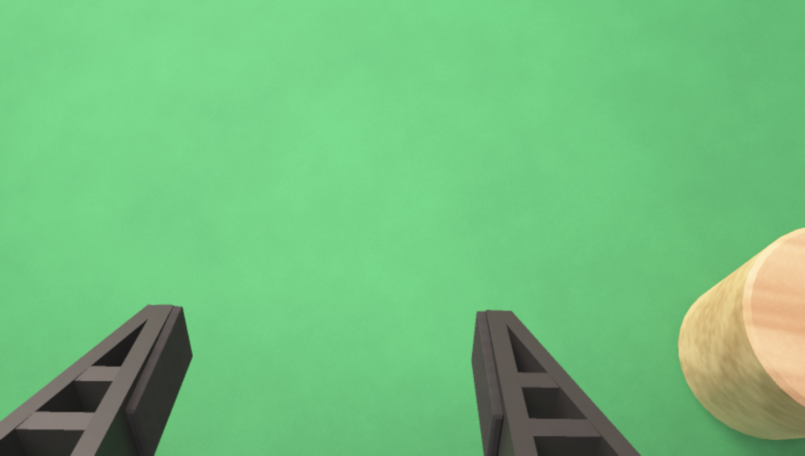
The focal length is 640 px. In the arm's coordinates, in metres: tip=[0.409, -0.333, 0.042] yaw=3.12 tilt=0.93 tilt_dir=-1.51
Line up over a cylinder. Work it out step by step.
Cylinder: at (752, 344)
Spot straight below the gripper: (388, 390)
Offset right in the picture ≈ 0.084 m
Offset up in the picture ≈ 0.005 m
Picture right, in the arm's axes = (cos(yaw), sin(yaw)) = (cos(3.12), sin(3.12)) = (-1.000, 0.022)
Picture up, in the arm's axes = (-sin(yaw), cos(yaw)) = (-0.022, -1.000)
Move = offset right × picture right + offset up × picture up = 0.084 × (-1.000, 0.022) + 0.005 × (-0.022, -1.000) = (-0.084, -0.003) m
New position = tip + move = (0.409, -0.333) + (-0.084, -0.003) = (0.325, -0.336) m
Distance to move = √((-0.084)² + (-0.003)²) = 0.084 m
Lined up to begin with (within 0.02 m)? 0.084 ≥ 0.02, so no
